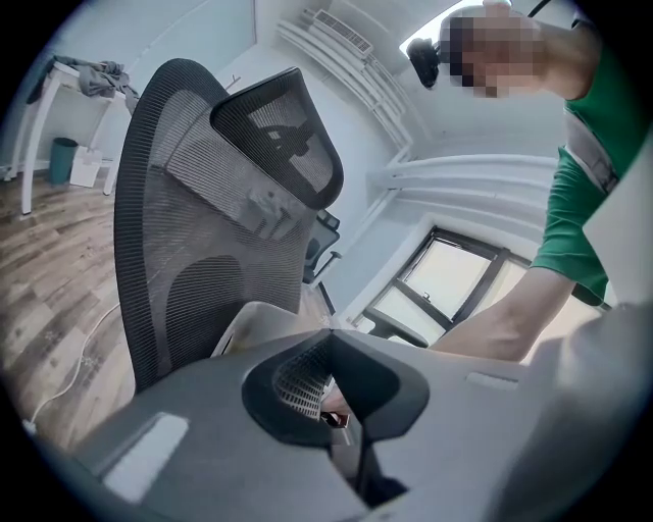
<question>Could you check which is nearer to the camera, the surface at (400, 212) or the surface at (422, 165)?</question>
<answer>The surface at (422, 165)</answer>
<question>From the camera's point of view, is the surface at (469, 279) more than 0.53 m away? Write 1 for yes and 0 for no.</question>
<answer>1</answer>
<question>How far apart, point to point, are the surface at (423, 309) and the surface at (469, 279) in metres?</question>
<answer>0.5 m</answer>
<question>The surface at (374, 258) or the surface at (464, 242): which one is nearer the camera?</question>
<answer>The surface at (464, 242)</answer>
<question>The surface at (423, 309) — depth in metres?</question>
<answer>1.4 m</answer>
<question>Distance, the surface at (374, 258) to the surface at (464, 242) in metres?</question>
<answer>1.1 m</answer>
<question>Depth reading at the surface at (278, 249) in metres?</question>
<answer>0.4 m</answer>
